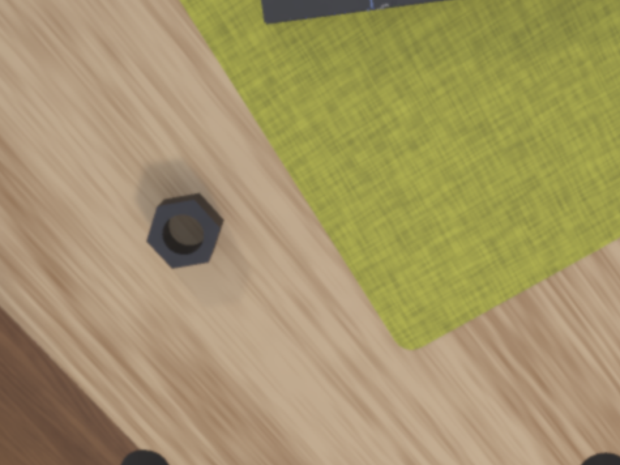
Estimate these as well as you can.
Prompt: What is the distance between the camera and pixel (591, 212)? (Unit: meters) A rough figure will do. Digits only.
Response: 0.40

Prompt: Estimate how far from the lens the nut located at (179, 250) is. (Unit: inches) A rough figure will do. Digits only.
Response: 15

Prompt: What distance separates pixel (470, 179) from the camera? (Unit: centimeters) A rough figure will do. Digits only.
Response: 39

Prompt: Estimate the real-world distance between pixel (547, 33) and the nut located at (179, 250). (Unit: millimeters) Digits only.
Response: 246

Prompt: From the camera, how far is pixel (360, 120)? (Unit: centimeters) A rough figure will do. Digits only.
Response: 39

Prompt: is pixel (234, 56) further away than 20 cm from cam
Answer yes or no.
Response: Yes.

